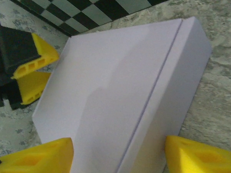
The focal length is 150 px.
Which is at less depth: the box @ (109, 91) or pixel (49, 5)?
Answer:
The box @ (109, 91), it seems.
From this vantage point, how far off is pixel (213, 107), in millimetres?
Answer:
96 millimetres or so.
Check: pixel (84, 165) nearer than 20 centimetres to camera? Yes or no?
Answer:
yes
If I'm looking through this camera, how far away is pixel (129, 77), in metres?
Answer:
About 0.103 metres.
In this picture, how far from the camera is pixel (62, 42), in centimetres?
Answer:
The depth is 40.5 centimetres.
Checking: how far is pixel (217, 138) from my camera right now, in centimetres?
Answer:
That's 8.8 centimetres.
